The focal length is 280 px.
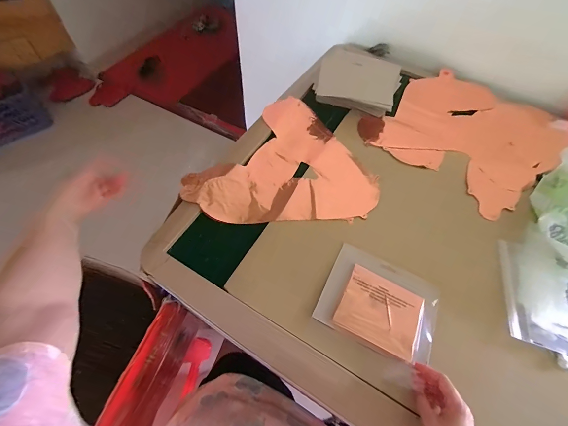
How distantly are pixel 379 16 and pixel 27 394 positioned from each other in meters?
1.171

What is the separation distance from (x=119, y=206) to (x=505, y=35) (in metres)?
1.051

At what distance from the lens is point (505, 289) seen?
0.526 meters

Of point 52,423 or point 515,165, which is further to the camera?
point 515,165

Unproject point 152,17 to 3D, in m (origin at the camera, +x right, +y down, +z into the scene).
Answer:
(-0.447, -0.666, 0.960)

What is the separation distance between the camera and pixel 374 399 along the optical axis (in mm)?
429

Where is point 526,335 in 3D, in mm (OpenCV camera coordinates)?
(415, 210, 484)

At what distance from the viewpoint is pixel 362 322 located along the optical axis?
487 millimetres

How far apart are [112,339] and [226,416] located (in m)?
0.266

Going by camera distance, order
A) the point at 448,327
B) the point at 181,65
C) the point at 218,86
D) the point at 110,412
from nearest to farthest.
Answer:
the point at 110,412, the point at 448,327, the point at 181,65, the point at 218,86

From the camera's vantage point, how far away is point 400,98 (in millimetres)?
821

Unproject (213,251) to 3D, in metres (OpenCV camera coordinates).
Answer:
(-0.139, 0.075, 0.556)

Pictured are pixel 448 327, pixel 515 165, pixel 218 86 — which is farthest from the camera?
pixel 218 86

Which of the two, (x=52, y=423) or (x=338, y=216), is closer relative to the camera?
(x=52, y=423)

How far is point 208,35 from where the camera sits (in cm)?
115.0

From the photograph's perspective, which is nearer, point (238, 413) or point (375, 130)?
point (238, 413)

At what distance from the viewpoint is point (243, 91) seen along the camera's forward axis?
1.354 metres

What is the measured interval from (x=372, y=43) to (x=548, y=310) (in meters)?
0.909

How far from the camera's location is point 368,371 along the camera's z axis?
450mm

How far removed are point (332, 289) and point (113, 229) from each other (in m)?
0.464

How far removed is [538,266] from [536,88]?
0.523 m

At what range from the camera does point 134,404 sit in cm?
51.2

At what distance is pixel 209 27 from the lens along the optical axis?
1128mm
